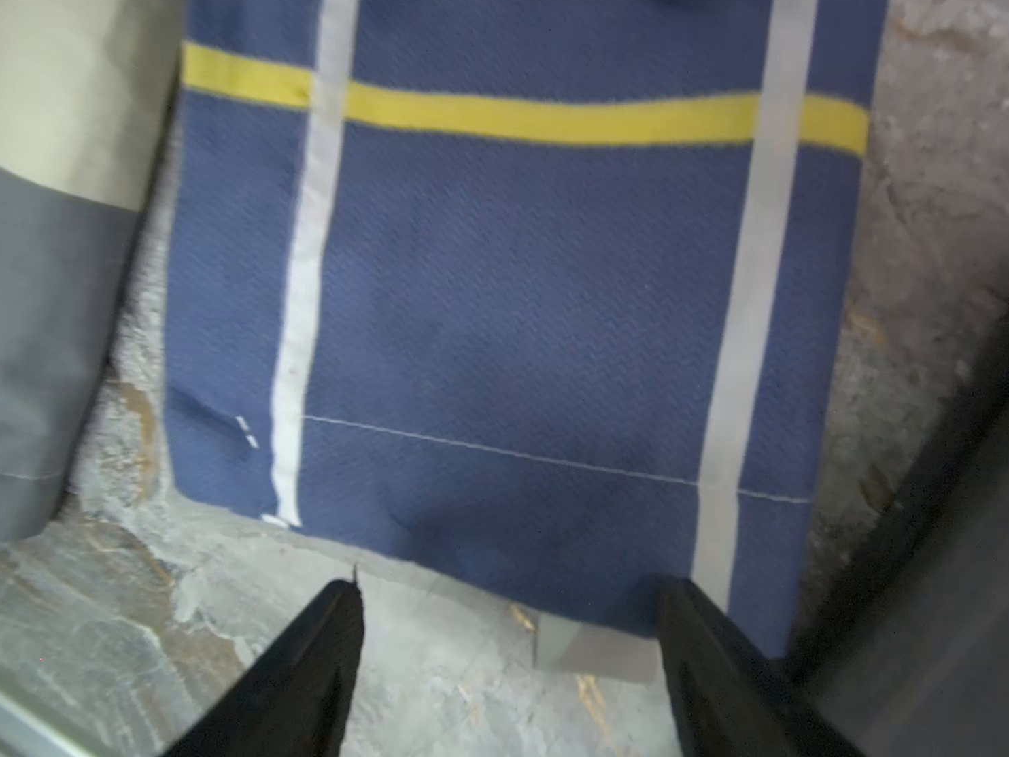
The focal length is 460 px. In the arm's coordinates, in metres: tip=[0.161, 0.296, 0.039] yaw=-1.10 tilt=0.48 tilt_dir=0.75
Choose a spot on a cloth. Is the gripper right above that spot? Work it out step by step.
Cloth: at (510, 251)
Where the gripper would land: (531, 583)
Gap right in the picture ≈ -0.004 m
Gap up in the picture ≈ 0.070 m
Picture right, in the arm's axes = (cos(yaw), sin(yaw)) = (cos(-1.10), sin(-1.10)) = (0.454, -0.891)
Picture up, in the arm's axes = (-sin(yaw), cos(yaw)) = (0.891, 0.454)
Move = gap right × picture right + gap up × picture up = -0.004 × (0.454, -0.891) + 0.070 × (0.891, 0.454) = (0.061, 0.035) m
New position = tip + move = (0.161, 0.296) + (0.061, 0.035) = (0.222, 0.331) m
Distance to move = √(0.061² + 0.035²) = 0.070 m
Lined up (within 0.02 m)? 0.070 ≥ 0.02, so no
